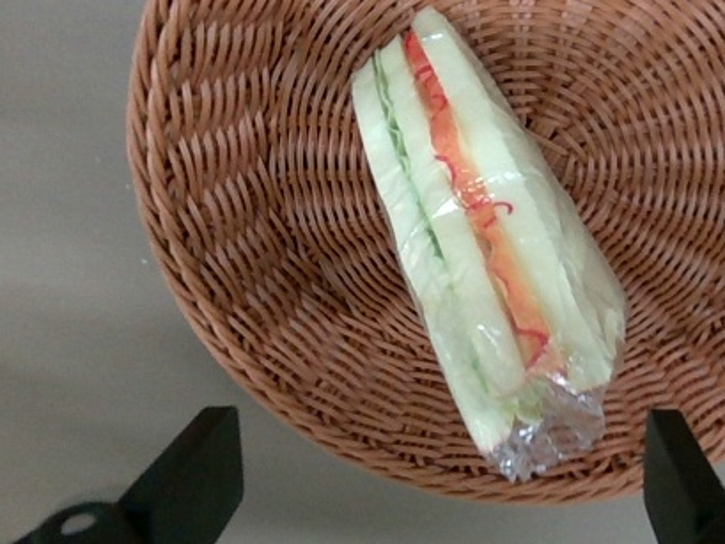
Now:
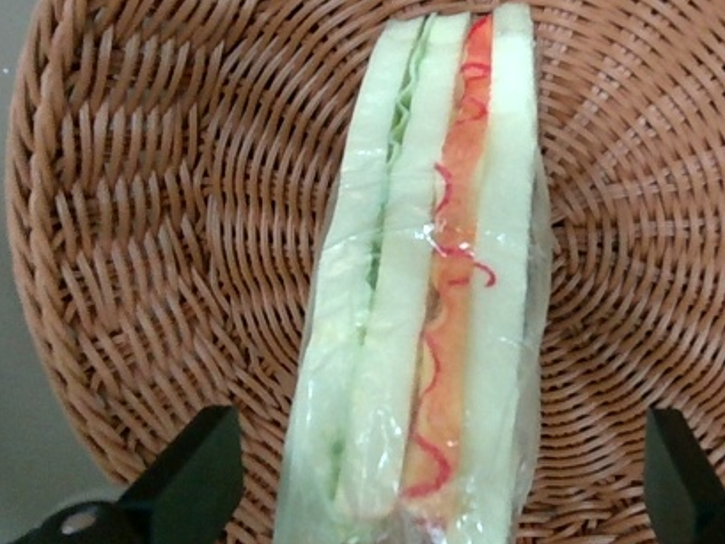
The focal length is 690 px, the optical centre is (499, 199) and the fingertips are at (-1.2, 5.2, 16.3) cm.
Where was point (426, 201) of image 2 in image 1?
[441, 183]
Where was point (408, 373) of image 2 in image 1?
[487, 295]
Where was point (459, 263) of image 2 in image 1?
[484, 210]
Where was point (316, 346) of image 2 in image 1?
[428, 312]
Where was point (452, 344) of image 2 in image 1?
[506, 262]
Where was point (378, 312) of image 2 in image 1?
[452, 270]
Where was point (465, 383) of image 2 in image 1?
[526, 281]
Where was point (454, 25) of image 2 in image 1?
[394, 50]
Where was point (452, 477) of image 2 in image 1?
[549, 340]
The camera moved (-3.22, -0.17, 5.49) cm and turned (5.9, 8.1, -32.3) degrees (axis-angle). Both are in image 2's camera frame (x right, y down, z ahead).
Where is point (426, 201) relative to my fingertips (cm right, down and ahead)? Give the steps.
Same point in image 1: (441, 183)
Lens distortion: small
Without the rotation = (441, 183) rotated by (-5.9, -8.1, 32.3) degrees = (344, 195)
Parallax in x = 344 - 426 = -82 px
Pixels from centre = 344 - 499 = -155 px
Depth = (focal length × move right - pixels from centre × move ahead) / parallax = (690 × (-3.22) - (-155) × 5.49) / (-82) = (-2221.8 - (-850.95)) / (-82) = -1370.85 / (-82) = 16.7 cm
Right of the camera = (x - centre x) × depth / focal length = (426 - 499) × 16.7 / 690 = -1.8 cm
Down from the camera = (y - centre y) × depth / focal length = (201 - 199) × 16.7 / 690 = 0.0 cm
From the fingertips = (right, down, depth) - fingertips = (-1.8, 0.0, 16.7) - (-1.2, 5.2, 16.3) = (-0.6, -5.2, 0.4) cm
Between the fingers? no
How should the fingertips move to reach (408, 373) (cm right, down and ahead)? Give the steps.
Same point in image 1: (487, 295)
Lens distortion: small
Without the rotation = (487, 295) rotated by (-5.9, -8.1, 32.3) degrees = (321, 318)
Parallax in x = 321 - 408 = -87 px
Pixels from centre = 321 - 499 = -178 px
Depth = (focal length × move right - pixels from centre × move ahead) / parallax = (690 × (-3.22) - (-178) × 5.49) / (-87) = (-2221.8 - (-977.22)) / (-87) = -1244.58 / (-87) = 14.3 cm
Right of the camera = (x - centre x) × depth / focal length = (408 - 499) × 14.3 / 690 = -1.9 cm
Down from the camera = (y - centre y) × depth / focal length = (373 - 199) × 14.3 / 690 = 3.6 cm
From the fingertips = (right, down, depth) - fingertips = (-1.9, 3.6, 14.3) - (-1.2, 5.2, 16.3) = (-0.7, -1.6, -2.0) cm
Between the fingers? no
